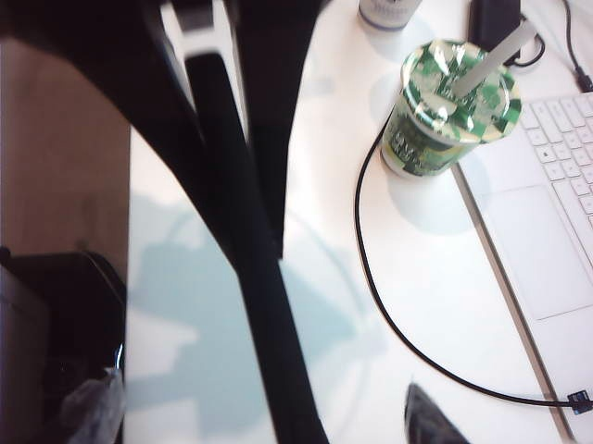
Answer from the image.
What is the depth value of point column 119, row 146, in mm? 1298 millimeters.
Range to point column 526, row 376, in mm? 331 millimeters.
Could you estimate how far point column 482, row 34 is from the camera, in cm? 43.7 centimeters.
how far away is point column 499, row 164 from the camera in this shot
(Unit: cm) 39.7 centimeters.
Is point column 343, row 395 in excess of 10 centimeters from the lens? Yep.
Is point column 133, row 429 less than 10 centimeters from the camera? Nope.
